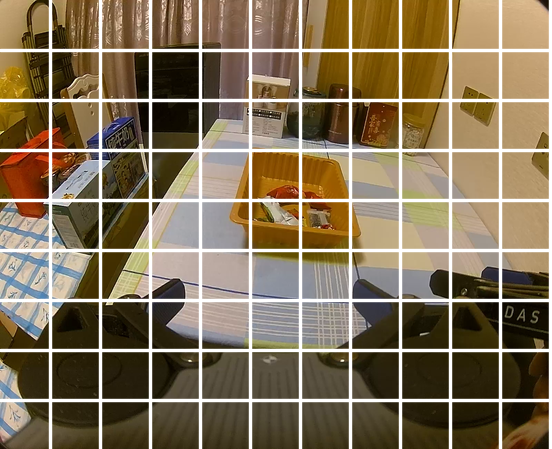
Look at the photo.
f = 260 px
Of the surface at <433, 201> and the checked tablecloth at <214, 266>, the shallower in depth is the checked tablecloth at <214, 266>.
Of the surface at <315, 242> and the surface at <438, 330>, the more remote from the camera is the surface at <315, 242>.
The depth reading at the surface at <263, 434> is 4 cm.
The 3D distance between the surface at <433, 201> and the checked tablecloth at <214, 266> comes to 62 cm.
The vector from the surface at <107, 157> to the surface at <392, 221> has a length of 93 cm.
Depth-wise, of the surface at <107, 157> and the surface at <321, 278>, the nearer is the surface at <321, 278>.
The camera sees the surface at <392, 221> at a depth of 55 cm.
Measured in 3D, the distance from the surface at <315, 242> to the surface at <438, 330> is 38 cm.
